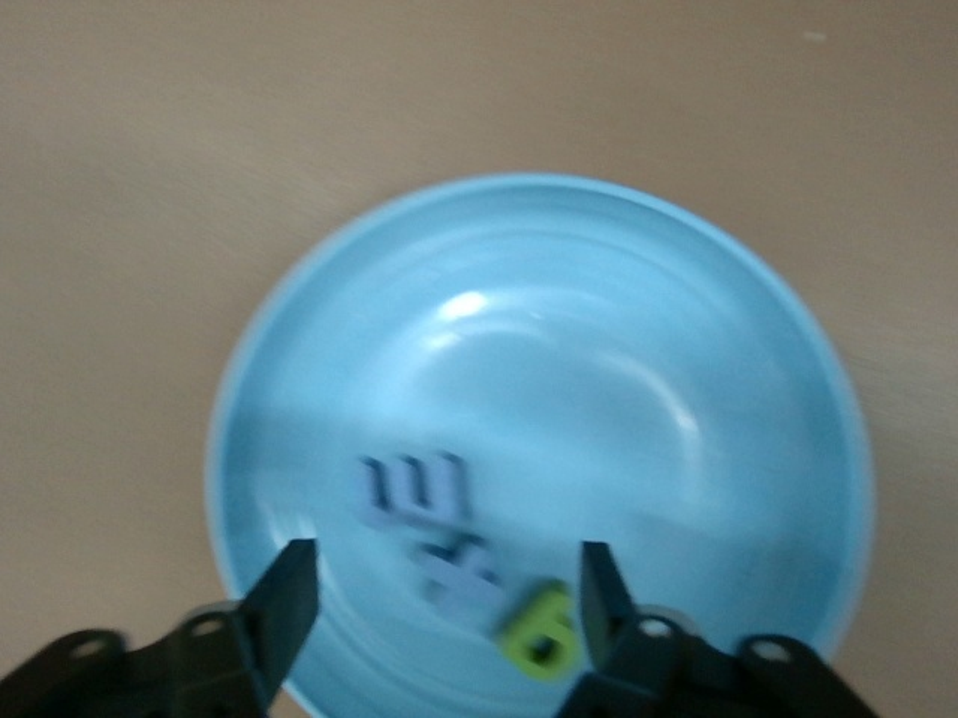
Operator: Test item: indicate whether the blue plate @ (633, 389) is located left or right of the gripper. Use a full sentence.
Robot: The blue plate is positioned to the gripper's right.
Operator: What's the camera's distance to the blue plate? I need it in m. Use a full sentence.
Robot: Along the camera's viewing axis, the blue plate is 0.190 m out.
